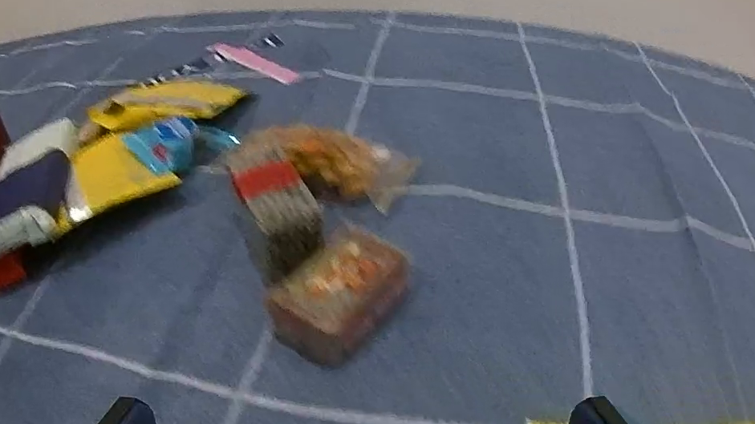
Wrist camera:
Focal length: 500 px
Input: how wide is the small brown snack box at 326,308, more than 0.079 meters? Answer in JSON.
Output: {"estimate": false}
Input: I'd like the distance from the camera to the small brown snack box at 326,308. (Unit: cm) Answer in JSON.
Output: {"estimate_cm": 17.3}
